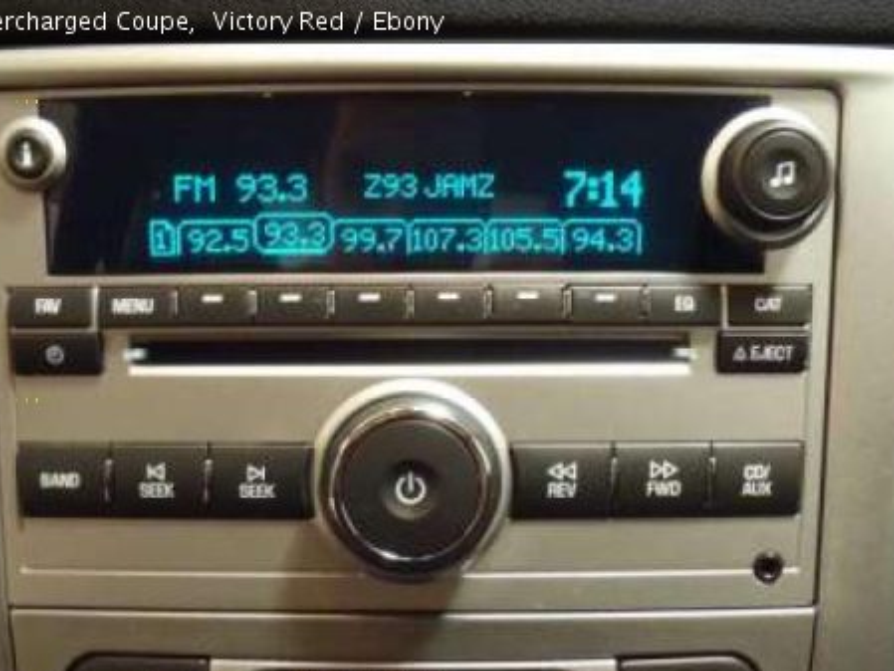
Query: Judge whether the radio display screen near 387,182 lies more than 71 cm away from the camera. Answer in JSON.
Result: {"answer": false}
Query: Judge whether the spot at pixel 293,88 lies more than 100 cm away from the camera. Answer in JSON.
Result: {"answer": false}
Query: How far apart, point to point, are the cd slot near 411,349 and the radio display screen near 387,182, in centimetres? Answer in JSON.
Result: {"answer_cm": 3.6}
Query: Q: distance between the spot at pixel 859,470 and the spot at pixel 251,287, in centimetres? Answer in JSON.
Result: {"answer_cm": 14.1}
Query: How far is the cd slot near 411,349 from me, looking through this camera, in centimetres? Answer in JSON.
Result: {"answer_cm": 48.6}
Query: Quick one: depth of the spot at pixel 871,120, in centimetres? Answer in JSON.
Result: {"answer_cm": 47.7}
